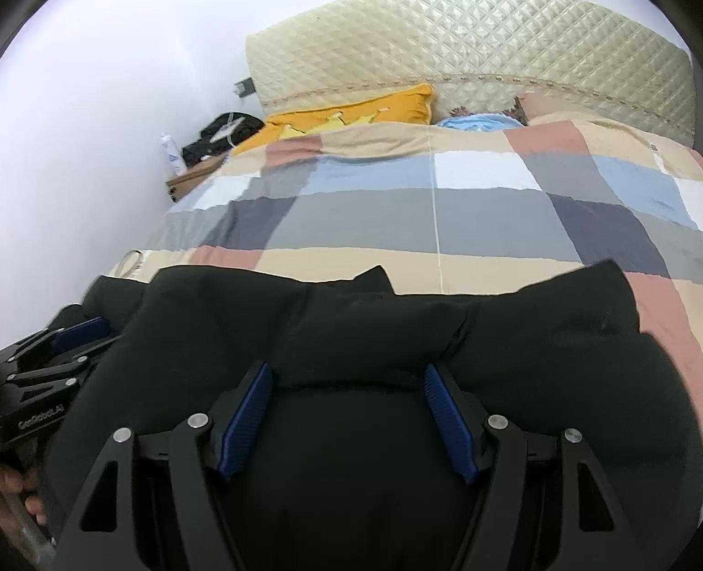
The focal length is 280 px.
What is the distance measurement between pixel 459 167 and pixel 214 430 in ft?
1.72

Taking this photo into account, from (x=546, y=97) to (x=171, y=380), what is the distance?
0.96 meters

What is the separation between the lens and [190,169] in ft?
3.33

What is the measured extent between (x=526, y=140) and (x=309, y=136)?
0.52 metres

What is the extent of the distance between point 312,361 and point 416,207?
333 mm

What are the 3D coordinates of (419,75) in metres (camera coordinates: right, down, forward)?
(0.217, -0.661, 0.681)

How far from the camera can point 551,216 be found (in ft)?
1.03

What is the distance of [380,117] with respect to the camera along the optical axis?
59.6 cm

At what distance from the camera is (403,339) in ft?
0.40

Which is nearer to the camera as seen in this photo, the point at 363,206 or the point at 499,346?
the point at 499,346

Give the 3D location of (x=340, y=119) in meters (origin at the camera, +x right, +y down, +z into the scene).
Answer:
(-0.028, -0.450, 0.664)

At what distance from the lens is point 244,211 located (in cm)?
53.6

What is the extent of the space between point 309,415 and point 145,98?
151.3 centimetres

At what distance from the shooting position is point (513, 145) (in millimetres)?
476

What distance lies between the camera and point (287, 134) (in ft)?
2.31

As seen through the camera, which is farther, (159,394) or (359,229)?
(359,229)

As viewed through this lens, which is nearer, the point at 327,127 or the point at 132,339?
the point at 132,339

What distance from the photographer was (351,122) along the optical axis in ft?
2.02

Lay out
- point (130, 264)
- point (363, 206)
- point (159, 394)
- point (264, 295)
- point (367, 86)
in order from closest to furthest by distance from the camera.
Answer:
point (159, 394), point (264, 295), point (363, 206), point (130, 264), point (367, 86)

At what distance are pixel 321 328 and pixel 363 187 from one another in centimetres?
40.6

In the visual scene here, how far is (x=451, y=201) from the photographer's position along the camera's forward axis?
15.26 inches

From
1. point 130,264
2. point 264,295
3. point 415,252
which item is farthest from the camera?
point 130,264

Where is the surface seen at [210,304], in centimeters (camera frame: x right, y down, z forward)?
(-7.8, 1.0, 14.1)
